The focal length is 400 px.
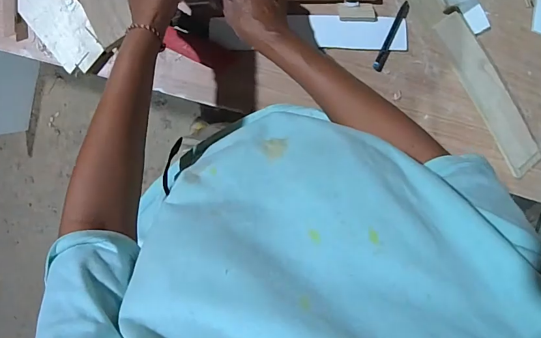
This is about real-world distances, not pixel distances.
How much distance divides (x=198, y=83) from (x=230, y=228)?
0.989ft

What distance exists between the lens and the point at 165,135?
4.128 ft

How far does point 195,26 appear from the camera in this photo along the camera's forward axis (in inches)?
19.62

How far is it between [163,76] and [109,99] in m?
0.195

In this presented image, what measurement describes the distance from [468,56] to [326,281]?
39.9cm

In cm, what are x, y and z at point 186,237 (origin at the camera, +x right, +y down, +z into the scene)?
(-5.6, 4.6, 26.4)

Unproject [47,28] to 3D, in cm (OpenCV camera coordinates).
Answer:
(-32.6, -20.1, 49.5)

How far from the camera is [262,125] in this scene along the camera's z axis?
34.4 centimetres

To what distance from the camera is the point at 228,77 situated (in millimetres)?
511

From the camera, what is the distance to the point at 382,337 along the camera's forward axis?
0.612 feet

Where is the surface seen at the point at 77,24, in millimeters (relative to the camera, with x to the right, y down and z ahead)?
(-272, -200, 490)

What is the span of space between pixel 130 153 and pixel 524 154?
50.9cm

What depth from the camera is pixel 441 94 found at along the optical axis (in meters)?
0.509

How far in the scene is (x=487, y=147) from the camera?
0.518 meters

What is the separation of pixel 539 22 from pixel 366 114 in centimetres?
36.8

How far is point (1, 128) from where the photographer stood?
108.2cm

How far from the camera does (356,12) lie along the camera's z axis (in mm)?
488

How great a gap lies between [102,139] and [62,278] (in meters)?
0.126
